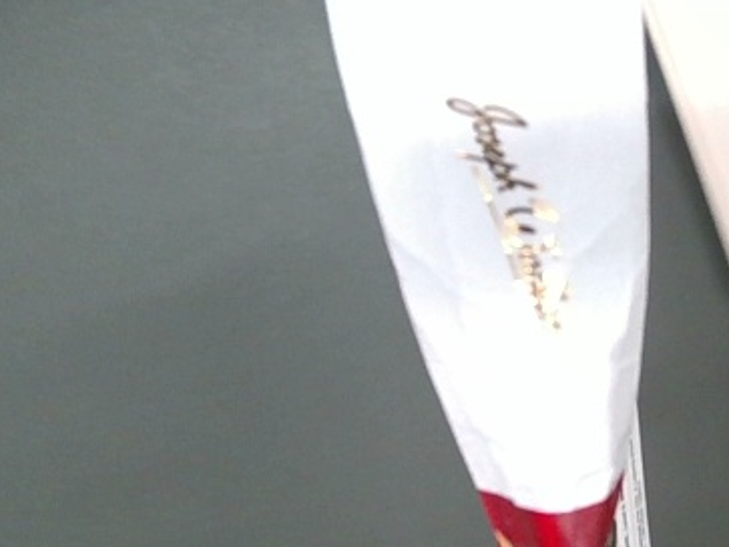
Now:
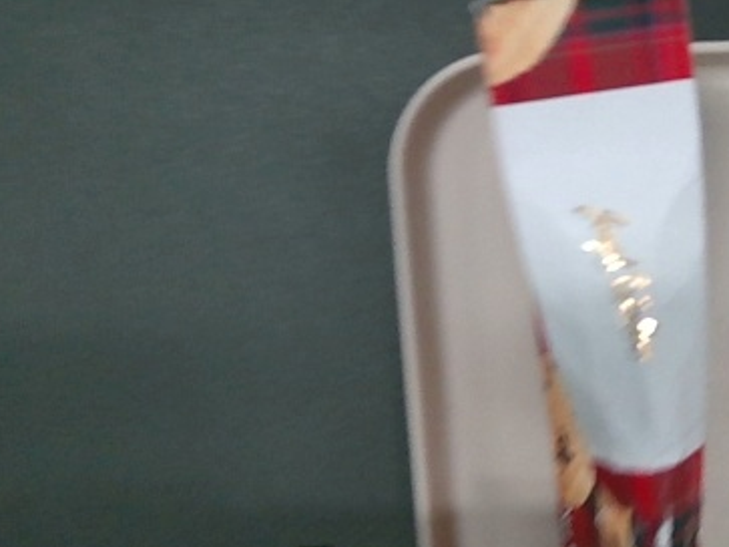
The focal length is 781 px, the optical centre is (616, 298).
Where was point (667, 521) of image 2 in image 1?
moved
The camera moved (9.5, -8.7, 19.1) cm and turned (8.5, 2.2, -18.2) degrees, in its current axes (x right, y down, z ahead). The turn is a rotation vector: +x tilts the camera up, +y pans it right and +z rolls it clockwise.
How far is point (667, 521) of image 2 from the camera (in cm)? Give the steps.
Same point in image 1: it moved, so can't triangulate
Estimated depth ≈ 16.1 cm
